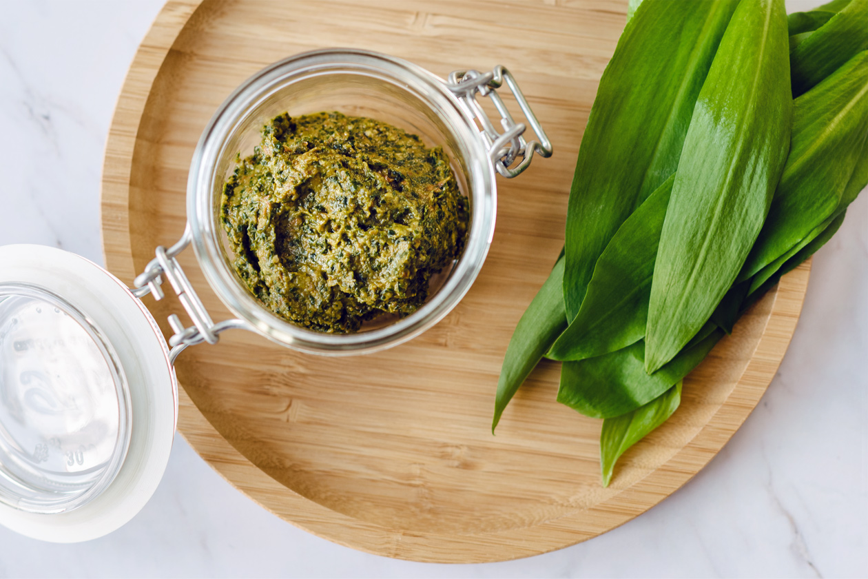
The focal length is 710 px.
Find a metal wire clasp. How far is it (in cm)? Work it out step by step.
Position in the image: (184, 297)
Edge pixels: (156, 248), (209, 342)
Span in pixels = sqrt((209 - 156)**2 + (342 - 248)**2) = 108 px
Physical span ~ 3.3 cm
Depth = focal length * physical span / span in pixels = 710 * 3.3 / 108 = 21.7 cm
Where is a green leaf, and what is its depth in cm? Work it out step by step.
Position in the image: (617, 287)
Edge pixels: (579, 360), (673, 176)
Span in pixels = sqrt((673 - 579)**2 + (360 - 176)**2) = 207 px
Physical span ~ 6.6 cm
Depth = focal length * physical span / span in pixels = 710 * 6.6 / 207 = 22.6 cm
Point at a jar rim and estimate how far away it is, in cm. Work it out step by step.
Position in the image: (210, 223)
Edge pixels: (197, 254), (481, 140)
Span in pixels = sqrt((481 - 197)**2 + (254 - 140)**2) = 306 px
Physical span ~ 9.2 cm
Depth = focal length * physical span / span in pixels = 710 * 9.2 / 306 = 21.3 cm
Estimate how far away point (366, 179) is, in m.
0.205
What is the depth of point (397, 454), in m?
0.255
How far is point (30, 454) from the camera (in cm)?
23.1
